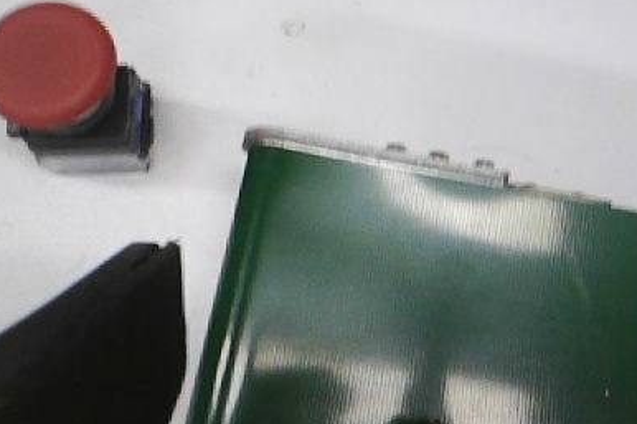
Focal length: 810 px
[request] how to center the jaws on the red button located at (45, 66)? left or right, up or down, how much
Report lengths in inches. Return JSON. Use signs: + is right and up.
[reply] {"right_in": -4.1, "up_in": 0.0}
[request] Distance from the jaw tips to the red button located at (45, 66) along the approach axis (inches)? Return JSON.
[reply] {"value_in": 5.0}
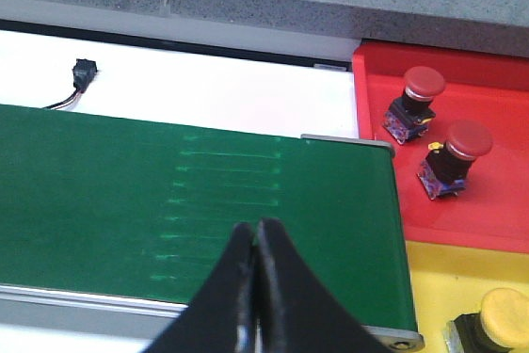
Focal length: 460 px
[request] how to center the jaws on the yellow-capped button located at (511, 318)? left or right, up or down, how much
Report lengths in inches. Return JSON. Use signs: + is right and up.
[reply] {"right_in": 6.3, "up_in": -5.5}
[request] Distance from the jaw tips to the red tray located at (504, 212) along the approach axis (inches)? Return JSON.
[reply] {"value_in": 10.7}
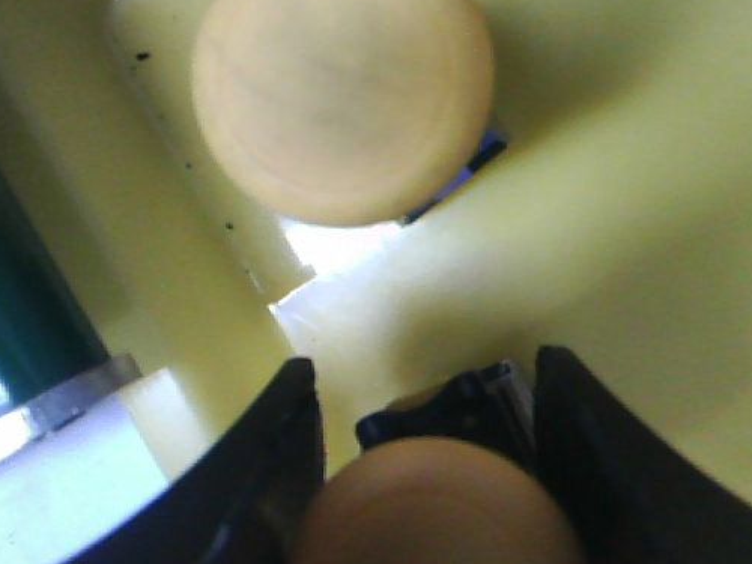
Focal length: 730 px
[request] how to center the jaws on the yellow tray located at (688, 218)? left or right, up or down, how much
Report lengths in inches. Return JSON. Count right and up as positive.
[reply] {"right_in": 2.3, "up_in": 0.5}
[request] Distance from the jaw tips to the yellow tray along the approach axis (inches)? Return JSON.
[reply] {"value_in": 2.1}
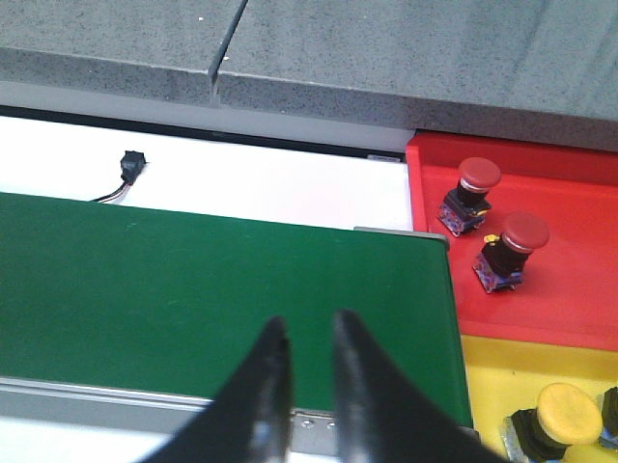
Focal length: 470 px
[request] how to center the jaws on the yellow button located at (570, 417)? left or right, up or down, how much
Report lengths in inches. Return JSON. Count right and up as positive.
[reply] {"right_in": 6.3, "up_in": -5.7}
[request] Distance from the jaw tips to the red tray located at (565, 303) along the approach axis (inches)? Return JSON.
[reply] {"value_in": 10.9}
